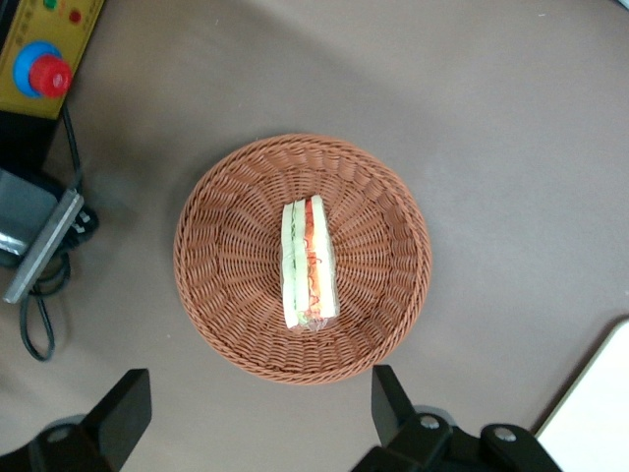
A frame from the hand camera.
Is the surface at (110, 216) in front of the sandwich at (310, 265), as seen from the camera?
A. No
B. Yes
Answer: A.
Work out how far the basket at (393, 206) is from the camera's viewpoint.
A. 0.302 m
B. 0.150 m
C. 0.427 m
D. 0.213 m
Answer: C.
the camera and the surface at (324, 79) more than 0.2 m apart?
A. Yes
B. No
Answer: A.
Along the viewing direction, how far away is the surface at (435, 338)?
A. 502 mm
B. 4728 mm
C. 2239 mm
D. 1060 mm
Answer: A.
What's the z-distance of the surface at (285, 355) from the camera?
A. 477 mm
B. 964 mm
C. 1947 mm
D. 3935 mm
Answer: A.
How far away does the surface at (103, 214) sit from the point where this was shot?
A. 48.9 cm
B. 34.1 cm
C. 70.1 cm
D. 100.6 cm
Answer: A.
